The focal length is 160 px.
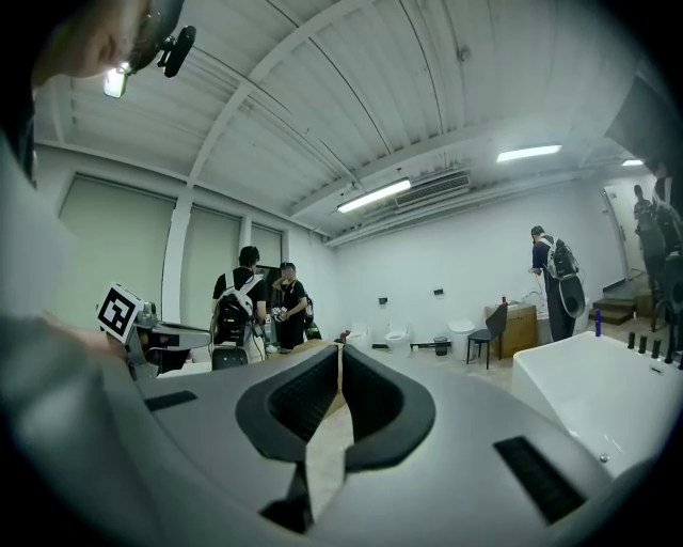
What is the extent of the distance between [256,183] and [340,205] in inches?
52.25

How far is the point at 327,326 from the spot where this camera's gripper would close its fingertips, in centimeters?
338.5

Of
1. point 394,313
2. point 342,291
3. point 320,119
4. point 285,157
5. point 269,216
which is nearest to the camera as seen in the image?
point 320,119

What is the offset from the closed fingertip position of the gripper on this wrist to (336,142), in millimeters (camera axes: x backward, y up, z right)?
(-1506, 1534, -70)

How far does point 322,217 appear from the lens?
3.24 m

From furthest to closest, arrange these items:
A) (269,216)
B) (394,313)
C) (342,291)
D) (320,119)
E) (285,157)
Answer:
(342,291) > (394,313) > (269,216) > (285,157) > (320,119)

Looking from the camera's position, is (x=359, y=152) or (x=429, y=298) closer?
(x=359, y=152)

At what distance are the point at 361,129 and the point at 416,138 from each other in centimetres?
70.7

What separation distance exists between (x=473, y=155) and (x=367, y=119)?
5.533 ft

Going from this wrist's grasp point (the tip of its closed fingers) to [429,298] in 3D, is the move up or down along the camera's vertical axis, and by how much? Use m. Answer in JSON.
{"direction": "down", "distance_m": 0.498}

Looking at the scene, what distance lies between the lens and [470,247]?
2.50m

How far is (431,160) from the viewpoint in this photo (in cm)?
191.1

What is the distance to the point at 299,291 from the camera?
214.1 cm

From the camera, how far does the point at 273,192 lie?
92.36 inches

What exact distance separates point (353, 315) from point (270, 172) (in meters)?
3.18

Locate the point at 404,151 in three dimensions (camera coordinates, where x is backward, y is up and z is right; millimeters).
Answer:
(-1685, 1470, 768)

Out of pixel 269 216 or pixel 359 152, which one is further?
pixel 269 216

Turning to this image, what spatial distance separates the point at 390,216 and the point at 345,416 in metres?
3.17

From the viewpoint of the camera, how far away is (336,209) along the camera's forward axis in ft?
9.91

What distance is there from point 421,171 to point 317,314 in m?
3.12

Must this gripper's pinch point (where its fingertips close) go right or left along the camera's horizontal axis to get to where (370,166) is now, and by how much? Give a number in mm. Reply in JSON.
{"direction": "right", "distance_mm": 375}

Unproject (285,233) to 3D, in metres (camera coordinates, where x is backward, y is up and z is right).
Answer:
(-2.961, 0.686, -1.104)

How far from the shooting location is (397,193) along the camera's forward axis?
251.4 cm

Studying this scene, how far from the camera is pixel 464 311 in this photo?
95.89 inches

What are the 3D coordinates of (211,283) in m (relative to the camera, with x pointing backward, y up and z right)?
(-1.843, -0.195, -1.783)

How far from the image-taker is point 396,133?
4.912 ft

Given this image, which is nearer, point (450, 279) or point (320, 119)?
point (320, 119)
